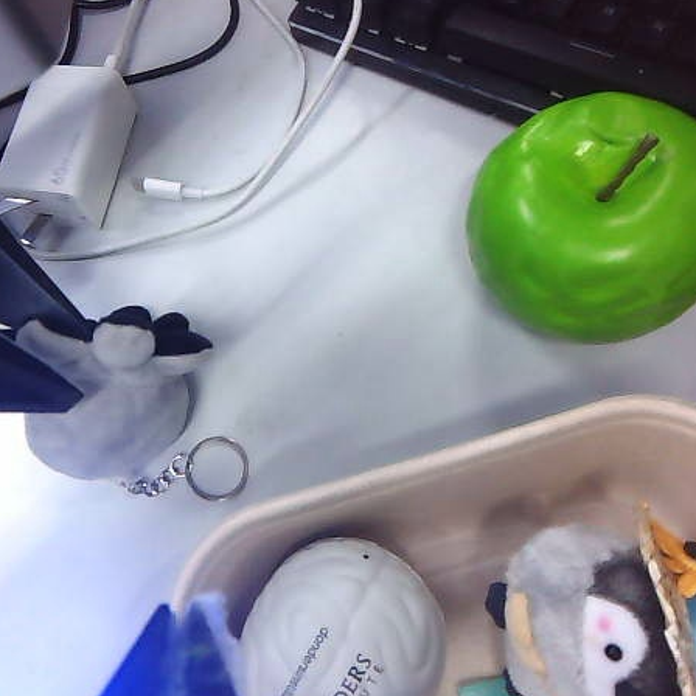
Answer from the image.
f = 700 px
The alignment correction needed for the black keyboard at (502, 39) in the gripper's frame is 10.5 cm right and 3.6 cm up.
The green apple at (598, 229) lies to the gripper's right.
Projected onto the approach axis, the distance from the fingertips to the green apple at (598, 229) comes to 13.6 cm.
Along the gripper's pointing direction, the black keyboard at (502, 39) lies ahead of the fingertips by 23.8 cm.
